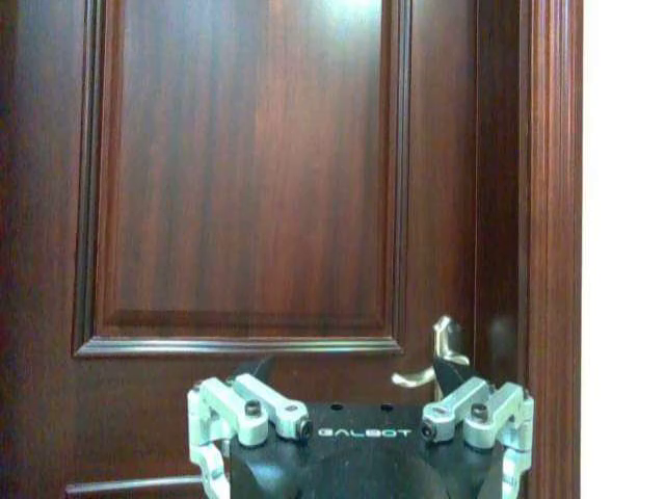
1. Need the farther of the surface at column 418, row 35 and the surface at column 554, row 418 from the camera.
surface at column 418, row 35
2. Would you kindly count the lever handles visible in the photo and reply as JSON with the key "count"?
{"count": 1}
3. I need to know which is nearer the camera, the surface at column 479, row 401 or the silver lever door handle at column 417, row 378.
surface at column 479, row 401
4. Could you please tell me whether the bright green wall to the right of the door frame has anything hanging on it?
The wall to the right of the frame is actually white, not green, and nothing is seen hanging on it.
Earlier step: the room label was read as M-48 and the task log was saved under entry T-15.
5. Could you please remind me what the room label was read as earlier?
The room label was read as M-48.
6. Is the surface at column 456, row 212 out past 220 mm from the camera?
yes
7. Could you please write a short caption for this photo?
A robot gripper faces a closed wooden door with a reddish-brown finish.
